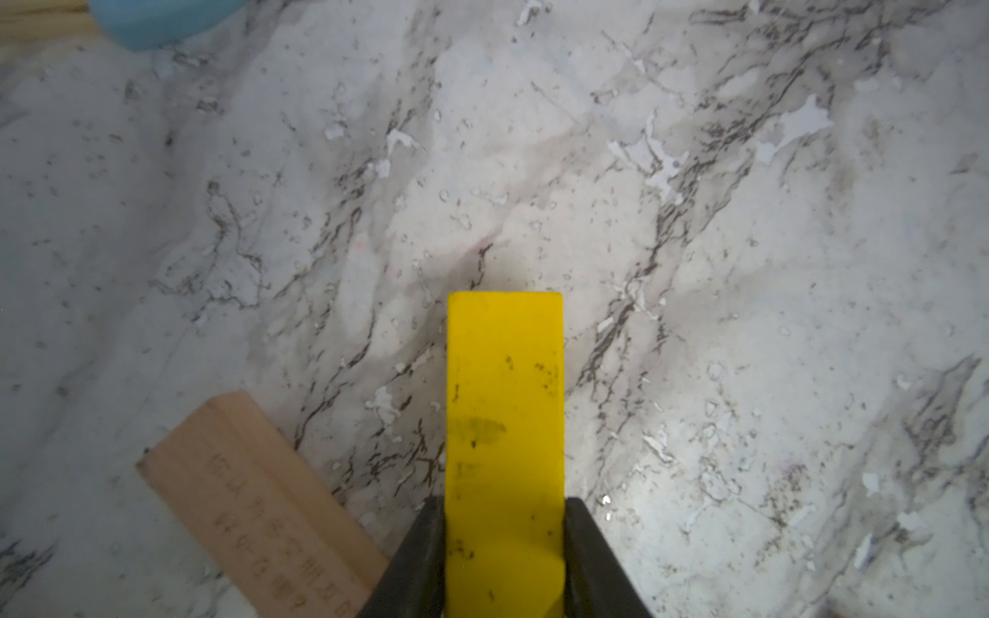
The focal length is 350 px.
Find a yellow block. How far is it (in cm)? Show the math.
Pixel: (506, 571)
Opposite edges: (448, 455), (564, 454)
Apparent size = sqrt((564 - 448)**2 + (455 - 454)**2) = 116 px
Actual size ~ 2.7 cm
Distance from the camera = focal length * actual size / apparent size = 350 * 2.7 / 116 = 8.1 cm
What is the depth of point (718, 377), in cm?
11.8
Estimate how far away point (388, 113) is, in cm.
11.1
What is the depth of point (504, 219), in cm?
11.3
